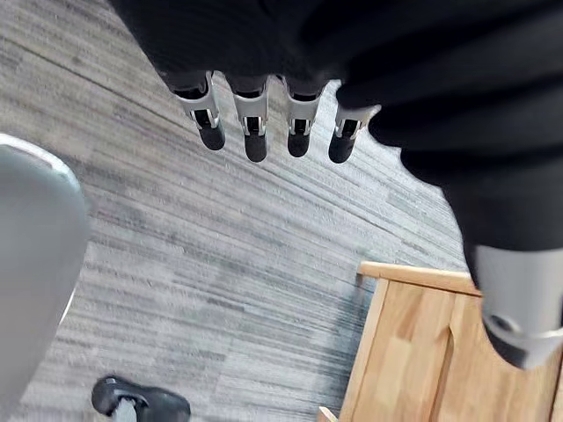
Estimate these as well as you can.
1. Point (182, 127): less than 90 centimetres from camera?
Yes
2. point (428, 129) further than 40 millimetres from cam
Yes
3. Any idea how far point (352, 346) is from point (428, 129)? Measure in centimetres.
67.2
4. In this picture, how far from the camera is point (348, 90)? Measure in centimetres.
6.9
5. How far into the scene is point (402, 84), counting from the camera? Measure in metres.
0.061
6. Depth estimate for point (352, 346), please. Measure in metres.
0.636
